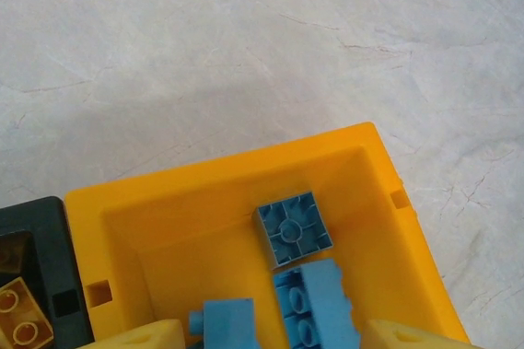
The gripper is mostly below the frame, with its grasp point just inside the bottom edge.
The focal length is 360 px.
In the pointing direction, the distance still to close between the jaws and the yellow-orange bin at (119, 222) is 5cm.
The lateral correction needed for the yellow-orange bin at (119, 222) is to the left.
